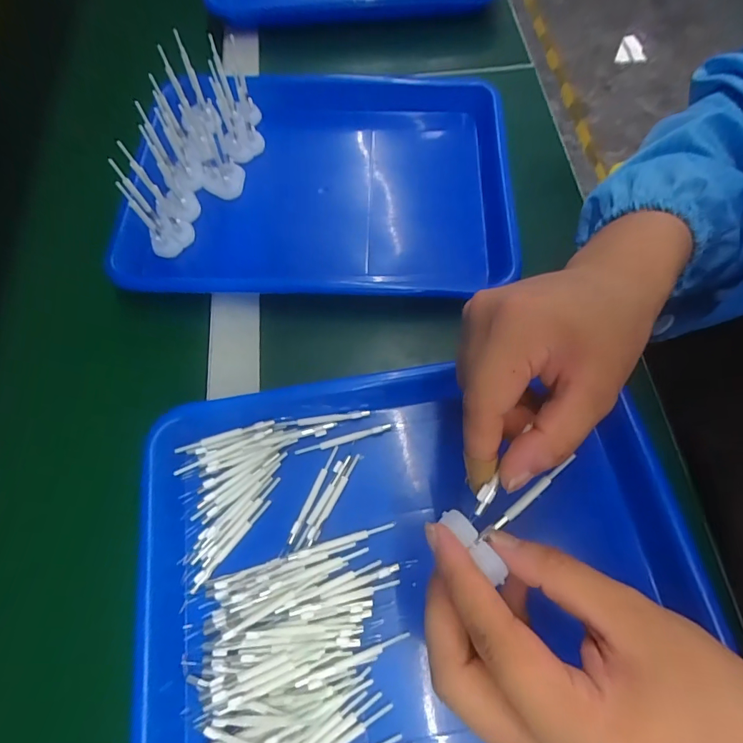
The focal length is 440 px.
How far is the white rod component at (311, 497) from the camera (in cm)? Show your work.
Edges: (336, 448), (288, 545)
Real size ≈ 7.4 cm
Apparent size = √((336 − 288)² + (545 − 448)²) = 108 px
Distance from the camera = focal length × real size / apparent size = 440 × 7.4 / 108 = 30.1 cm
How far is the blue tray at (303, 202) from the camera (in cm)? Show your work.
Edges: (114, 225), (518, 231)
Real size ≈ 37.3 cm
Apparent size = √((518 − 114)² + (231 − 225)²) = 404 px
Distance from the camera = focal length × real size / apparent size = 440 × 37.3 / 404 = 40.6 cm
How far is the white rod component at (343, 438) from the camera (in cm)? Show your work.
Edges: (296, 455), (392, 425)
Real size ≈ 7.2 cm
Apparent size = √((392 − 296)² + (455 − 425)²) = 101 px
Distance from the camera = focal length × real size / apparent size = 440 × 7.2 / 101 = 31.4 cm
